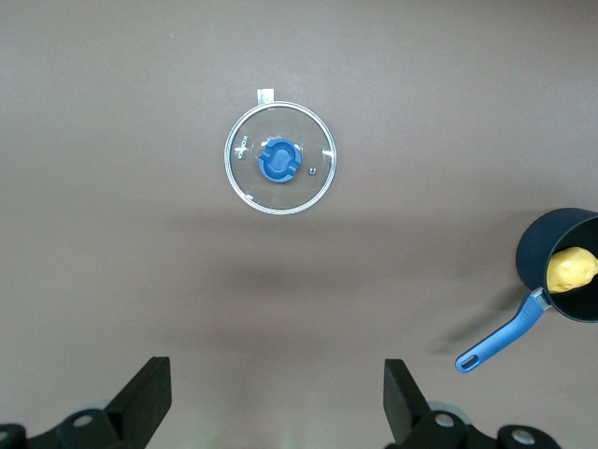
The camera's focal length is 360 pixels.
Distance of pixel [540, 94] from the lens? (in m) 0.547 meters, roughly.
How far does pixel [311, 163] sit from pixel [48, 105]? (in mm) Close to 404 millimeters.
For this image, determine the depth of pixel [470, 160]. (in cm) That's 56.8 centimeters.
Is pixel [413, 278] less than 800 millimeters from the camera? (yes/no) yes
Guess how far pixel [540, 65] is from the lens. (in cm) 53.7 centimeters from the camera.
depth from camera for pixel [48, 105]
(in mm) Around 537 millimeters.
